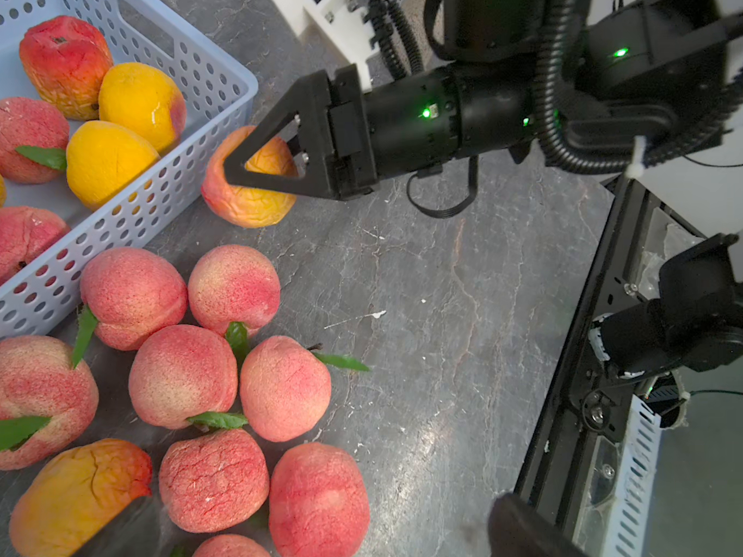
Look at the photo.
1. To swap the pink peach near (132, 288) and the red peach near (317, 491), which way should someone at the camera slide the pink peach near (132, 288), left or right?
right
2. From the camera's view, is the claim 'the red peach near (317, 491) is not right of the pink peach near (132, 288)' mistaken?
yes
